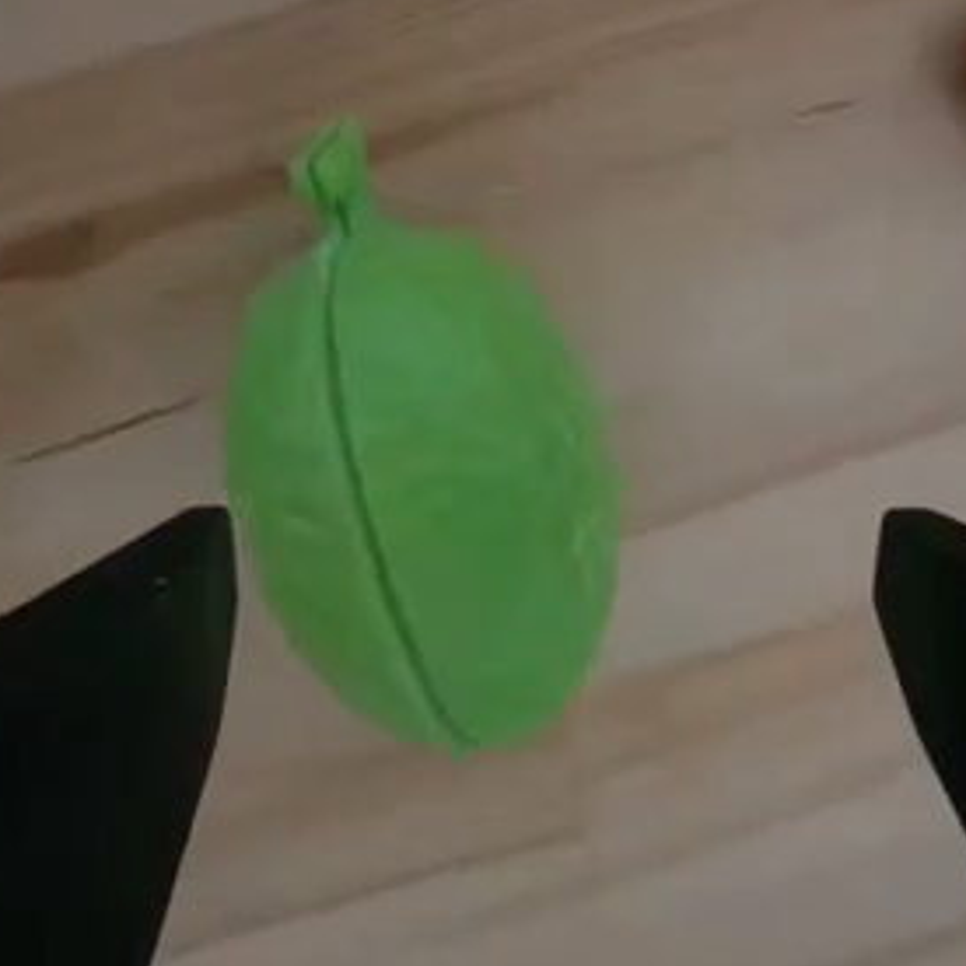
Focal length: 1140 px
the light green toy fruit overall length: 8.5 cm
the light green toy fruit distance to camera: 13.3 cm
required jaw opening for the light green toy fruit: 4.6 cm
